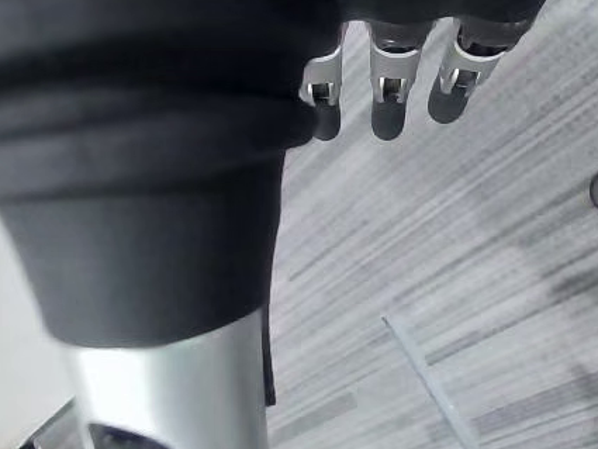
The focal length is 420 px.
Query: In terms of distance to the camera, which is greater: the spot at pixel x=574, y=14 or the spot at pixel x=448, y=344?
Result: the spot at pixel x=448, y=344
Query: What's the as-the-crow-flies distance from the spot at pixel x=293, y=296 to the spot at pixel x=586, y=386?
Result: approx. 487 mm
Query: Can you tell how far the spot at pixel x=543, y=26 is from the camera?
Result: approx. 514 mm
